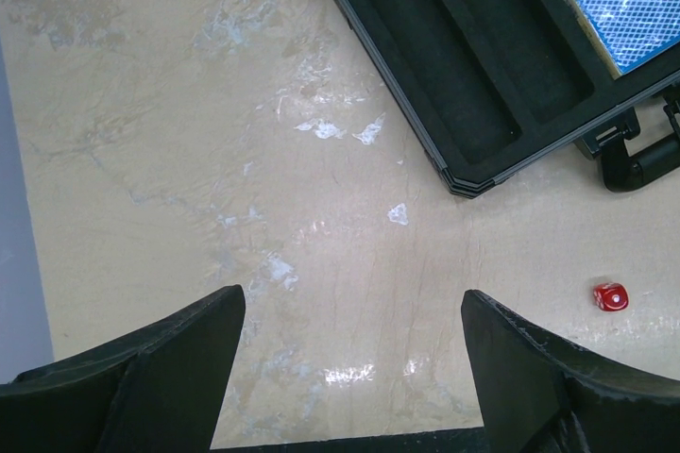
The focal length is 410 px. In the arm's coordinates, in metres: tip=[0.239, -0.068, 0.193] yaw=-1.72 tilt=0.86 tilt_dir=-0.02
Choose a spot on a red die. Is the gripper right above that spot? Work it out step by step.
Red die: at (610, 294)
Going straight down, the gripper lands at: (395, 260)
Error right in the picture ~ 0.159 m
Error up in the picture ~ -0.023 m
Picture right, in the arm's axes = (cos(yaw), sin(yaw)) = (cos(-1.72), sin(-1.72)) = (-0.149, -0.989)
Picture up, in the arm's axes = (-sin(yaw), cos(yaw)) = (0.989, -0.149)
Move = error right * picture right + error up * picture up = 0.159 * (-0.149, -0.989) + (-0.023) * (0.989, -0.149) = (-0.046, -0.154) m
Goal = tip + move = (0.239, -0.068) + (-0.046, -0.154) = (0.193, -0.222) m
Distance to move = sqrt((-0.046)**2 + (-0.154)**2) = 0.161 m
Lined up (within 0.02 m)? 0.161 >= 0.02, so no
